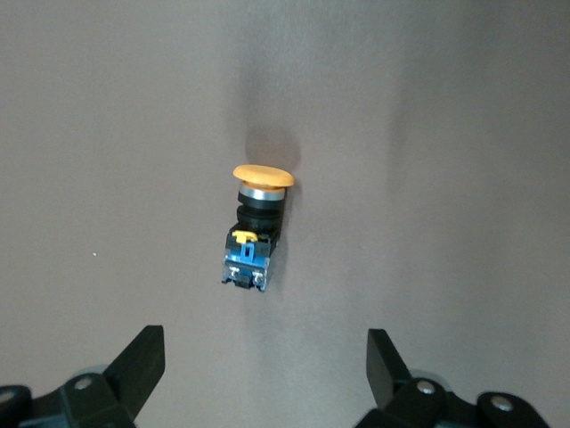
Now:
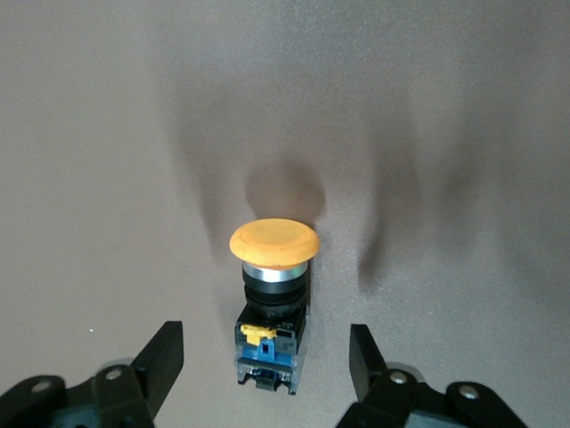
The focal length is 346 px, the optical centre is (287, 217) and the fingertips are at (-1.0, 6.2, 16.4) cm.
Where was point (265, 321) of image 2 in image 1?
[250, 230]
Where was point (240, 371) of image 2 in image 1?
[224, 272]
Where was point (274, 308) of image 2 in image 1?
[258, 221]
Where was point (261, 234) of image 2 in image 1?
[255, 168]
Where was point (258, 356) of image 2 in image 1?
[241, 258]
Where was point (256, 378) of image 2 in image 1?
[235, 280]
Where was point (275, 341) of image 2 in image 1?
[255, 245]
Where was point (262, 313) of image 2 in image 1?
[248, 224]
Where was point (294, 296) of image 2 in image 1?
[273, 214]
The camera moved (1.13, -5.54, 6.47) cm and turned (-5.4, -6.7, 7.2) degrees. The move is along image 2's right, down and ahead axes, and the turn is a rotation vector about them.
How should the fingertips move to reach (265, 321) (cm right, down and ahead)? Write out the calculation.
Match in image 1: (250, 230)
Lens distortion: small
Without the rotation = (250, 230) rotated by (5.4, 6.7, -7.2) degrees = (290, 199)
Disparity in y = 199 - 321 = -122 px
Pixels from centre = 199 - 217 = -18 px
Depth = (focal length * move down - pixels from centre * move ahead) / disparity = (346 * (-5.54) - (-18) * 6.47) / (-122) = (-1916.84 - (-116.46)) / (-122) = -1800.38 / (-122) = 14.8 cm
Right of the camera = (x - centre x) * depth / focal length = (265 - 287) * 14.8 / 346 = -0.9 cm
Down from the camera = (y - centre y) * depth / focal length = (321 - 217) * 14.8 / 346 = 4.4 cm
From the fingertips = (right, down, depth) - fingertips = (-0.9, 4.4, 14.8) - (-1.0, 6.2, 16.4) = (0.1, -1.8, -1.6) cm
Would the fingertips close on that exact spot? no
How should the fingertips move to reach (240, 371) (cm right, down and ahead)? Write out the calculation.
Match in image 1: (224, 272)
Lens distortion: small
Without the rotation = (224, 272) rotated by (5.4, 6.7, -7.2) degrees = (271, 243)
Disparity in y = 243 - 371 = -128 px
Pixels from centre = 243 - 217 = 26 px
Depth = (focal length * move down - pixels from centre * move ahead) / disparity = (346 * (-5.54) - 26 * 6.47) / (-128) = (-1916.84 - 168.22) / (-128) = -2085.06 / (-128) = 16.3 cm
Right of the camera = (x - centre x) * depth / focal length = (240 - 287) * 16.3 / 346 = -2.2 cm
Down from the camera = (y - centre y) * depth / focal length = (371 - 217) * 16.3 / 346 = 7.3 cm
From the fingertips = (right, down, depth) - fingertips = (-2.2, 7.3, 16.3) - (-1.0, 6.2, 16.4) = (-1.2, 1.1, -0.1) cm
Would the fingertips close on that exact spot? maybe
